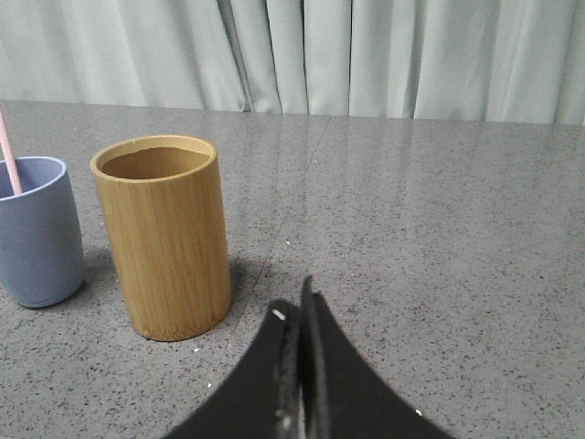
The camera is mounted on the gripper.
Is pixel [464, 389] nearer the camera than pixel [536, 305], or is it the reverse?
pixel [464, 389]
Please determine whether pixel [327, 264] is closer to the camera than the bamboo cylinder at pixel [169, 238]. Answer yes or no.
no
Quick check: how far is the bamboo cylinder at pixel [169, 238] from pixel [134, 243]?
around 23 mm
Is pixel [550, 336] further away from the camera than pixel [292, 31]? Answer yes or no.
no
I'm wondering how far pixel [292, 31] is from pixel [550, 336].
around 584 mm
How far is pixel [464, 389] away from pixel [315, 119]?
around 549 mm
